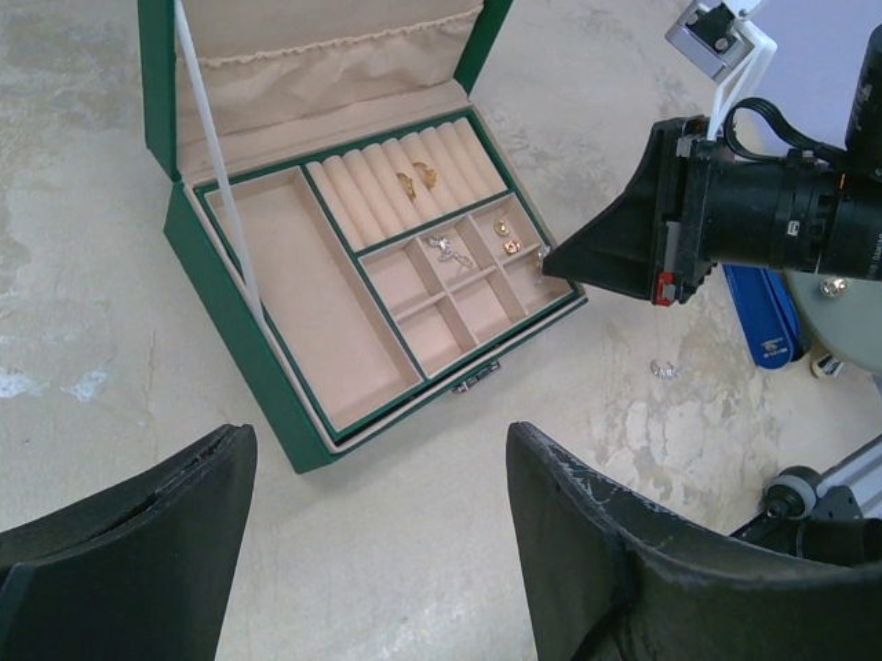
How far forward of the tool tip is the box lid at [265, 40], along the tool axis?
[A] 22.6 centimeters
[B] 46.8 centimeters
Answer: A
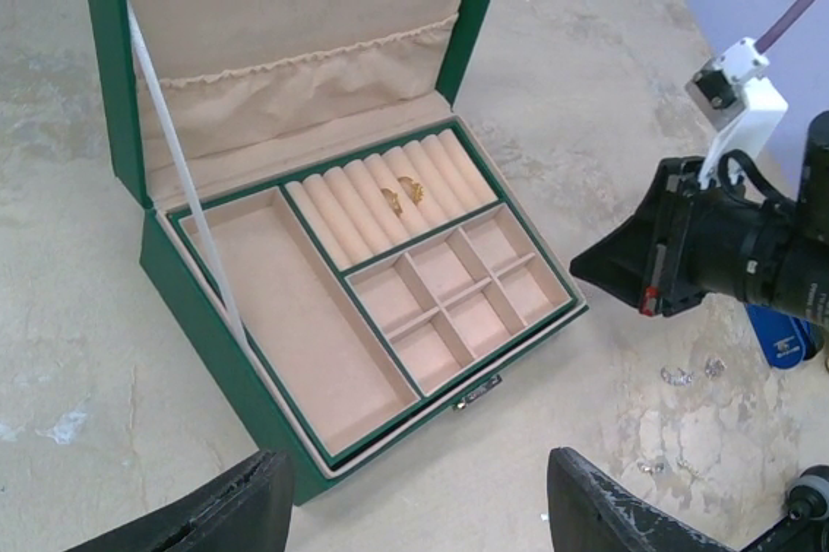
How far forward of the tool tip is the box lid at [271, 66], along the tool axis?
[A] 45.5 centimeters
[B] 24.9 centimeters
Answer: B
